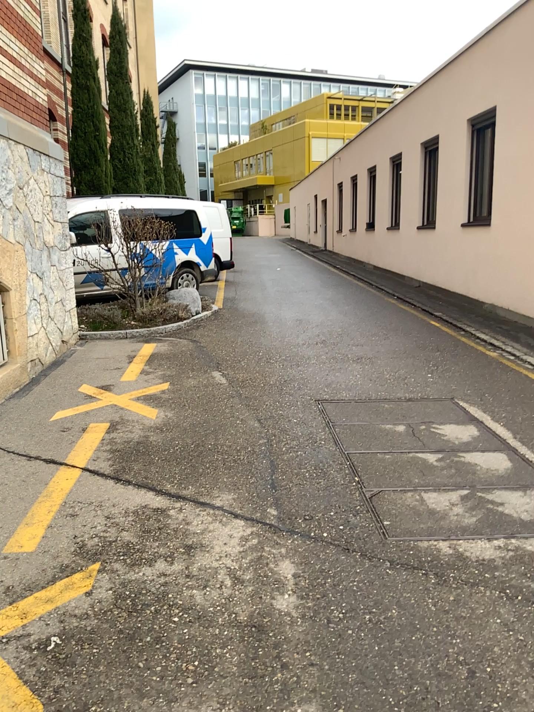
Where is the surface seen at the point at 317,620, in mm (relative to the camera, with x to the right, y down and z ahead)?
(195, 1037, 2258)

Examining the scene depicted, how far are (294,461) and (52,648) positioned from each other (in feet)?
6.26

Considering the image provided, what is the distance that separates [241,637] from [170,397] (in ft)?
9.55

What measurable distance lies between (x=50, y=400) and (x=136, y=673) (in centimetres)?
323

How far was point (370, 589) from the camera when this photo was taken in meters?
2.45

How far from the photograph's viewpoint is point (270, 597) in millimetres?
2389

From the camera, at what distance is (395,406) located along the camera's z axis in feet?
15.5

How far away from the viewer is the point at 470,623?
226 centimetres

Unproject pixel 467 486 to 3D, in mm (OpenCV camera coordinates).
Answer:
(1153, 794, 3393)

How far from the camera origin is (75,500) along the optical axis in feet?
10.4

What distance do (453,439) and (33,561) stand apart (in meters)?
2.74

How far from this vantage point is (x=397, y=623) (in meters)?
2.25

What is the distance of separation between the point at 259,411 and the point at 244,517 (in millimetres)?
1643

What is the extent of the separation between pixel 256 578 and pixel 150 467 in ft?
4.30

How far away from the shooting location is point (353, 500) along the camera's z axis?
323 cm

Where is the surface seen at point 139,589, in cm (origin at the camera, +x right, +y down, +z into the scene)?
(-52, 99, 243)

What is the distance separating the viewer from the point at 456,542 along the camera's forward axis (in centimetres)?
283

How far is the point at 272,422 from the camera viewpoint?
4.40m
